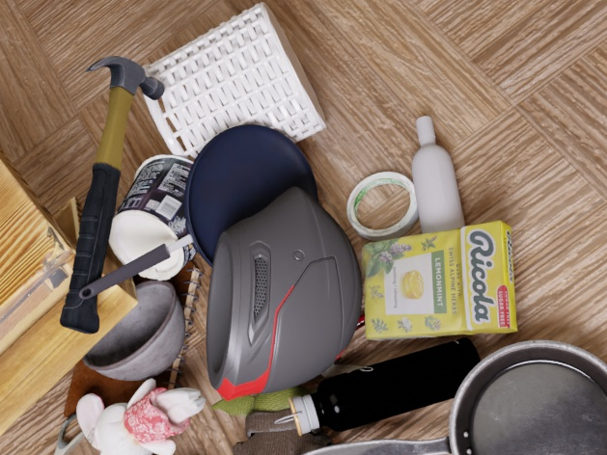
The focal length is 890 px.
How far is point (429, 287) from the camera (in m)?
0.980
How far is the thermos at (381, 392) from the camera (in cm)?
97.4
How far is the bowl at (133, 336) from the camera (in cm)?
112.0
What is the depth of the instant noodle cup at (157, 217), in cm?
112.8
